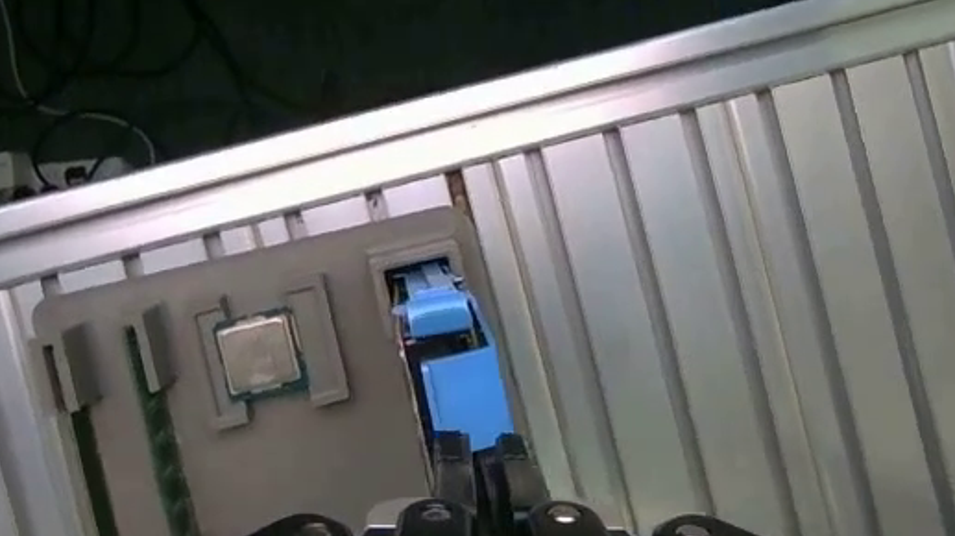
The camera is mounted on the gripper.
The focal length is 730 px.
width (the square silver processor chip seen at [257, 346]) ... 3.2 centimetres
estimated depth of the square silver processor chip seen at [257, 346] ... 32.9 centimetres
